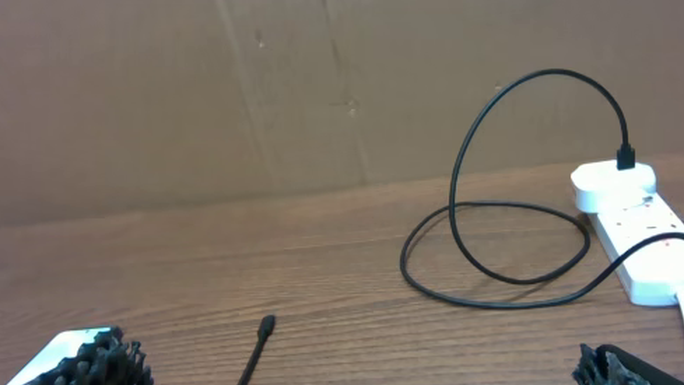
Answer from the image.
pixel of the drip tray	not in view
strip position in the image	[648, 275]
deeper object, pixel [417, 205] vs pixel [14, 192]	pixel [14, 192]
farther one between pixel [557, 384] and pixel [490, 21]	pixel [490, 21]
